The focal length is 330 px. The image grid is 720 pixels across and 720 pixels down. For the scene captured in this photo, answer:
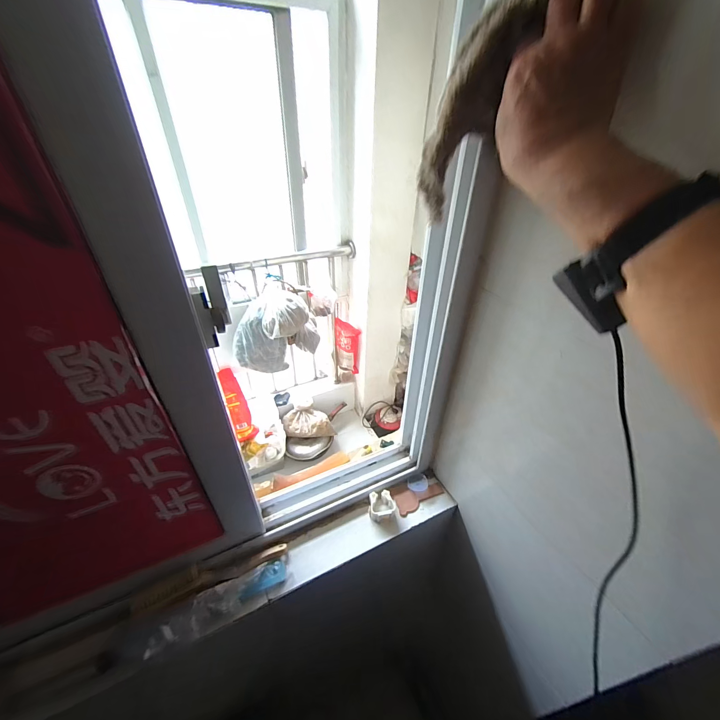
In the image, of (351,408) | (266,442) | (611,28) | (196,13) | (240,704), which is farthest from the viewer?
(351,408)

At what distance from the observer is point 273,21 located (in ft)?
3.74

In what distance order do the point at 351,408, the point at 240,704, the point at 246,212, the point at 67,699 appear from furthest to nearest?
the point at 351,408 → the point at 246,212 → the point at 240,704 → the point at 67,699

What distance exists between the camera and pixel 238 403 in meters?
1.76

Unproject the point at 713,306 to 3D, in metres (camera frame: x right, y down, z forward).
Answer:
(0.198, -0.030, 0.182)

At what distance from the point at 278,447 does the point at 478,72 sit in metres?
1.81

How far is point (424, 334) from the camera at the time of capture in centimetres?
57.1

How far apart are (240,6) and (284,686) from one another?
7.203 ft

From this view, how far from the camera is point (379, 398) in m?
2.22

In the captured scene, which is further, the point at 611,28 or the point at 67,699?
the point at 67,699

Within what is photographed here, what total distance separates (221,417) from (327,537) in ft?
1.20

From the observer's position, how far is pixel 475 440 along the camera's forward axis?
0.59 m

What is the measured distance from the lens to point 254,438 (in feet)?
5.98

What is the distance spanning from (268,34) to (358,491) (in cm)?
155.0

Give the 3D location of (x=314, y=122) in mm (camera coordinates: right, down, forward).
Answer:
(-194, -1019, 1396)

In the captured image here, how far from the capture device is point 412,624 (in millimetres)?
1204

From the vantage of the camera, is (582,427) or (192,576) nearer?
(582,427)

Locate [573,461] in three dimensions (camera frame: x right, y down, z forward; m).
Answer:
(0.272, 0.129, 0.416)

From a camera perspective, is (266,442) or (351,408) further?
(351,408)

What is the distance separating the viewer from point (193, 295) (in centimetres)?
34.2

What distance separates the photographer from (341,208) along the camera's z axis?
163.5 centimetres

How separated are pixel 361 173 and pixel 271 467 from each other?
1.57 metres

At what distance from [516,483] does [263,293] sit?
137.9 cm
